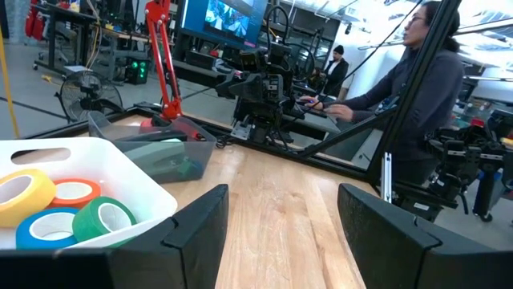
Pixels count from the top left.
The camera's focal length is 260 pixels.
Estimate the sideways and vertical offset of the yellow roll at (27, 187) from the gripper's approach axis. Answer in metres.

To line the gripper up with the yellow roll at (27, 187) in its own frame, it should move 0.263 metres left and 0.081 metres down.

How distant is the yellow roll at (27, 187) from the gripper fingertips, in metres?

The yellow roll at (27, 187) lies roughly 0.314 metres from the fingertips.

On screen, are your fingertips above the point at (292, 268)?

Yes.

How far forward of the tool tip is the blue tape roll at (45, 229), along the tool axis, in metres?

The gripper's remaining advance to be level with the blue tape roll at (45, 229) is 0.124 metres.

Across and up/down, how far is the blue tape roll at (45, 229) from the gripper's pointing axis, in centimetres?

To center the blue tape roll at (45, 229) on the tool axis, the gripper moves 23.2 centimetres left and 11.6 centimetres down.

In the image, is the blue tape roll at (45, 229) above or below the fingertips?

In the image, the blue tape roll at (45, 229) is below the fingertips.

